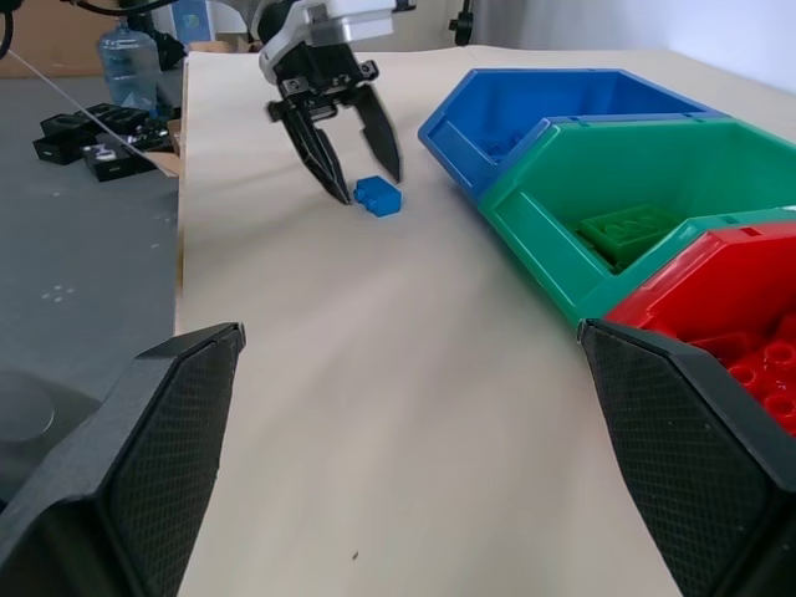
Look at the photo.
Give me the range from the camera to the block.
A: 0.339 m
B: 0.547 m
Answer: A
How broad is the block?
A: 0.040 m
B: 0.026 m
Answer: B
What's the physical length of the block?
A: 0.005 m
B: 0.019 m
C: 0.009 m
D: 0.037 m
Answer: D
